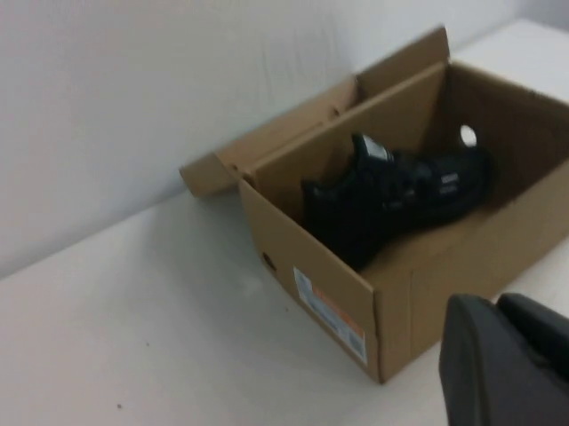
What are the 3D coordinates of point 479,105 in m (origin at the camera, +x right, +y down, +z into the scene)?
(0.240, -0.146, 0.659)

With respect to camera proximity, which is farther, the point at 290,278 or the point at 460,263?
the point at 290,278

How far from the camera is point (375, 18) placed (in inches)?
32.78

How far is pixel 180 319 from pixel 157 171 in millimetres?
241

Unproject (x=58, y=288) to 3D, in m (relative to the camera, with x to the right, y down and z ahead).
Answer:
(-0.275, 0.079, 0.670)

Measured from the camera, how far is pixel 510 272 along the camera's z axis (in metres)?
0.56

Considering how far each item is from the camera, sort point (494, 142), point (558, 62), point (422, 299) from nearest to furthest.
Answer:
point (422, 299), point (494, 142), point (558, 62)

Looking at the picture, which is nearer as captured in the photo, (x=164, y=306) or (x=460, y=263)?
(x=460, y=263)

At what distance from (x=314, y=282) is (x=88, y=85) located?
1.173 feet

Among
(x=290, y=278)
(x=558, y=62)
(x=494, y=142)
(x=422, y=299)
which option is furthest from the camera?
(x=558, y=62)

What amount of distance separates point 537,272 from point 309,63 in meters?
0.43

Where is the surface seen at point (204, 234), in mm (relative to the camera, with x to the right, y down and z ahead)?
(-101, 13, 703)

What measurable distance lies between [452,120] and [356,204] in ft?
0.70

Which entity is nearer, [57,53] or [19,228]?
[57,53]

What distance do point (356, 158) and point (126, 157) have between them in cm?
31.0

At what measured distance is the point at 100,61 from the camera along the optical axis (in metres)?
0.63

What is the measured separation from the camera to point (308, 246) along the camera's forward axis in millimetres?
491

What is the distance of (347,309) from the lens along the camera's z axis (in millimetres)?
484

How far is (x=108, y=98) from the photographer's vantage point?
658 mm

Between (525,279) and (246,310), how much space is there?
30.3 cm

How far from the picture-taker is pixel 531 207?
0.51 metres

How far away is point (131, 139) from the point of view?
70.5cm

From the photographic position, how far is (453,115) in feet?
2.30
